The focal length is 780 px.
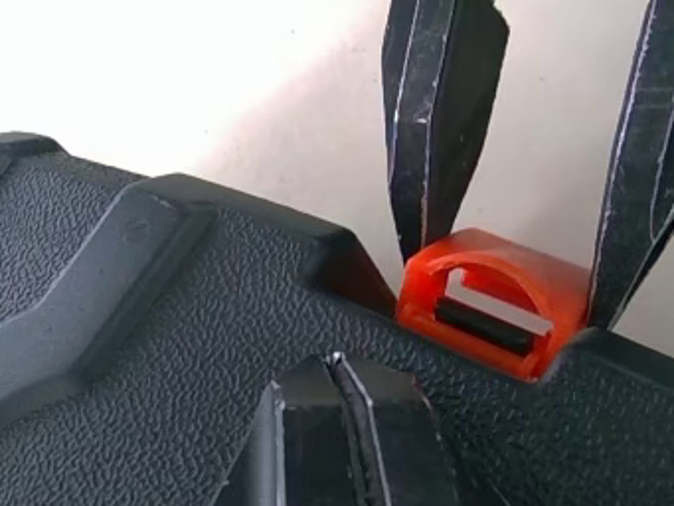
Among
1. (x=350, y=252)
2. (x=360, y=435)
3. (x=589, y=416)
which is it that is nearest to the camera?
(x=360, y=435)

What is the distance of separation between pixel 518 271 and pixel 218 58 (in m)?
0.147

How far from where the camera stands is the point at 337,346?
0.361 feet

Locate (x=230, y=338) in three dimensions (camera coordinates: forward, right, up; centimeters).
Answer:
(11.5, -1.6, -1.3)

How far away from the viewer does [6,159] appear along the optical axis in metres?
0.151

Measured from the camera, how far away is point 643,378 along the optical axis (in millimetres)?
98

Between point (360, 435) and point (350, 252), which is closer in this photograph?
point (360, 435)

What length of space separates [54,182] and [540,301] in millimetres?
90

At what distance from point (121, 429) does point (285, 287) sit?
32 mm

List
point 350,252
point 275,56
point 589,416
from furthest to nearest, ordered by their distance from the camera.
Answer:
point 275,56 > point 350,252 > point 589,416

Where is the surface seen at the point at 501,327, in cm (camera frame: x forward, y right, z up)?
(11.7, 2.4, -1.1)

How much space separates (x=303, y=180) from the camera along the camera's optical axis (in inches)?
7.89

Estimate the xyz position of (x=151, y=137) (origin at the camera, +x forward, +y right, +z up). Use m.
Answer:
(0.225, -0.053, 0.033)

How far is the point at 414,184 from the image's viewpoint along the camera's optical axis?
0.437 ft

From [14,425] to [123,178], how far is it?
50 millimetres

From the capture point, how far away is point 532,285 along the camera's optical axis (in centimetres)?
11.5

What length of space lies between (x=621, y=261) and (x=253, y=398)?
0.057 m

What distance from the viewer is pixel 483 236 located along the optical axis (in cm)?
12.9

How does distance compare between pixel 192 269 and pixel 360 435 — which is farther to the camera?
pixel 192 269

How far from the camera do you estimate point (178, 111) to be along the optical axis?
22.8 centimetres

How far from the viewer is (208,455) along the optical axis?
0.342 feet

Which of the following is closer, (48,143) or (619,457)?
(619,457)
